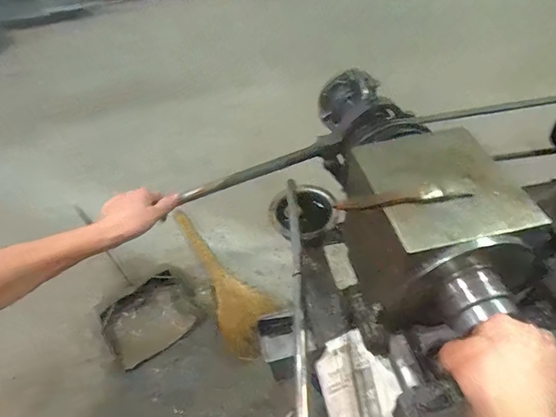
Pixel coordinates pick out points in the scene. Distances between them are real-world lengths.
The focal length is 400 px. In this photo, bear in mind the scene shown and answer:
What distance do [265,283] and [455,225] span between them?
4.100ft

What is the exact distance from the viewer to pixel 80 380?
1.38 meters

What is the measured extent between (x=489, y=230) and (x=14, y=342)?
1.59m

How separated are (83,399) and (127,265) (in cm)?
49.2

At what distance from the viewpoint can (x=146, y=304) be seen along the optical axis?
152.8 centimetres

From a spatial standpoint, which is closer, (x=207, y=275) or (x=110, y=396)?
(x=110, y=396)

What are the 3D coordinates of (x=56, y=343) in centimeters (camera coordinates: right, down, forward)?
(-80.6, 49.2, 143.8)

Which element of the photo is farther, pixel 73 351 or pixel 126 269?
pixel 126 269

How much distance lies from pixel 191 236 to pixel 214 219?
120 mm

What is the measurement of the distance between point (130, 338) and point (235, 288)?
42.9 centimetres

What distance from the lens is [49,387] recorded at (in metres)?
1.38

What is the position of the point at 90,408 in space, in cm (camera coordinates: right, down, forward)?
(-63.0, 67.5, 133.2)

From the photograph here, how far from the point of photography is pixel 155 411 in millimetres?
1315

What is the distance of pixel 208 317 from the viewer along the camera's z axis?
58.97 inches

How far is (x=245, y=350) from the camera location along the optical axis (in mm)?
1406

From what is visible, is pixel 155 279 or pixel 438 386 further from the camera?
pixel 155 279

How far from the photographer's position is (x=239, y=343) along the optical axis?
4.670 feet

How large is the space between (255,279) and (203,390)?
45.5 cm

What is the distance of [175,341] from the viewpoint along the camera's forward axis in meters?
1.45

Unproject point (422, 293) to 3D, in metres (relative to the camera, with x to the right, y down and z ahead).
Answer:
(0.164, 0.097, 0.450)

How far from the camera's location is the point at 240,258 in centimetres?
167.1
